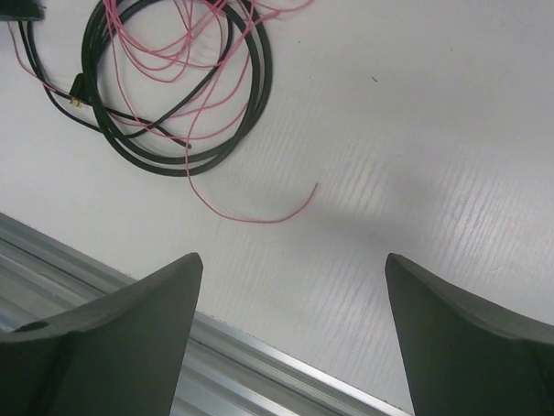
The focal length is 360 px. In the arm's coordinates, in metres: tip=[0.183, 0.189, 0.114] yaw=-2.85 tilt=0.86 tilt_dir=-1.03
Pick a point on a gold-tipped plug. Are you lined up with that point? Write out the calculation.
Gold-tipped plug: at (77, 96)
Going straight down, the gripper lands at: (333, 242)
Error right in the picture: about -0.205 m
Error up in the picture: about 0.113 m
Picture right, in the arm's axes = (cos(yaw), sin(yaw)) = (cos(-2.85), sin(-2.85)) = (-0.958, -0.287)
Picture up, in the arm's axes = (-sin(yaw), cos(yaw)) = (0.287, -0.958)
Move = error right * picture right + error up * picture up = -0.205 * (-0.958, -0.287) + 0.113 * (0.287, -0.958) = (0.229, -0.049) m
New position = tip + move = (0.183, 0.189) + (0.229, -0.049) = (0.412, 0.140) m
Distance to move = sqrt(0.229^2 + (-0.049)^2) = 0.234 m
Lined up (within 0.02 m)? 0.234 >= 0.02, so no
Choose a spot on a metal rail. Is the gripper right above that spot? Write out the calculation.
Metal rail: at (275, 377)
Going straight down, the gripper lands at: (333, 242)
Error right in the picture: about -0.046 m
Error up in the picture: about -0.106 m
Picture right, in the arm's axes = (cos(yaw), sin(yaw)) = (cos(-2.85), sin(-2.85)) = (-0.958, -0.287)
Picture up, in the arm's axes = (-sin(yaw), cos(yaw)) = (0.287, -0.958)
Move = error right * picture right + error up * picture up = -0.046 * (-0.958, -0.287) + (-0.106) * (0.287, -0.958) = (0.014, 0.115) m
New position = tip + move = (0.183, 0.189) + (0.014, 0.115) = (0.197, 0.304) m
Distance to move = sqrt(0.014^2 + 0.115^2) = 0.116 m
Lined up (within 0.02 m)? 0.116 >= 0.02, so no
